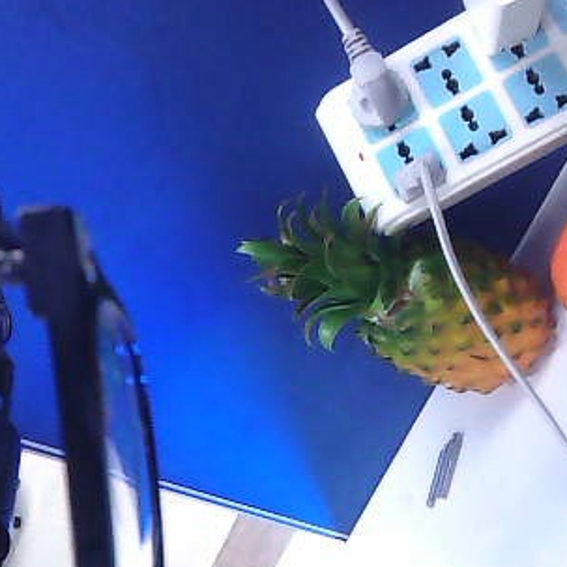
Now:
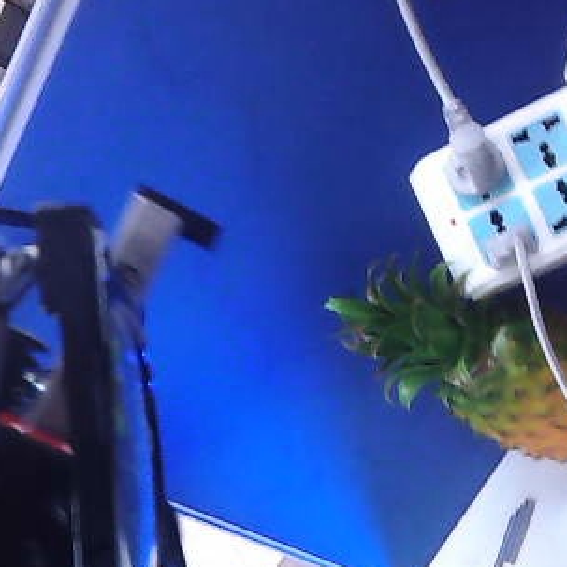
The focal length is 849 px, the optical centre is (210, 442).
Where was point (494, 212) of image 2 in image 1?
[401, 143]
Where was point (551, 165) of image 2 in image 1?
[454, 92]
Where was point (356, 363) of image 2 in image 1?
[276, 309]
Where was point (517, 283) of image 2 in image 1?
[426, 214]
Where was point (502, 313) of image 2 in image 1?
[416, 247]
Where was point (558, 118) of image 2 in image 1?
[459, 44]
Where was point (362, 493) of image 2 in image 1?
[293, 439]
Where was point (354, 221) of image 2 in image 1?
[263, 162]
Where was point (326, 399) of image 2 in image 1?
[250, 347]
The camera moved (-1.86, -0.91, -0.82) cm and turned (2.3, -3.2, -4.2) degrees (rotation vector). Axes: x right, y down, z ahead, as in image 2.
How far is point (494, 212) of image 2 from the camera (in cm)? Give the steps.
Same point in image 1: (401, 143)
Lens distortion: small
Without the rotation = (401, 143) rotated by (-2.3, 3.2, 4.2) degrees = (469, 193)
Disparity in x = 469 - 494 = -25 px
Pixels from centre = 469 - 210 = 259 px
Depth = (focal length · move right - pixels from centre · move ahead) / disparity = (849 · (-1.86) - 259 · (-0.82)) / (-25) = (-1579.14 - (-212.38)) / (-25) = -1366.76 / (-25) = 54.7 cm
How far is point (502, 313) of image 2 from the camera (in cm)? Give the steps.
Same point in image 1: (416, 247)
Lens distortion: small
Without the rotation = (416, 247) rotated by (-2.3, 3.2, 4.2) degrees = (478, 297)
Disparity in x = 478 - 502 = -24 px
Pixels from centre = 478 - 210 = 268 px
Depth = (focal length · move right - pixels from centre · move ahead) / disparity = (849 · (-1.86) - 268 · (-0.82)) / (-24) = (-1579.14 - (-219.76)) / (-24) = -1359.38 / (-24) = 56.6 cm
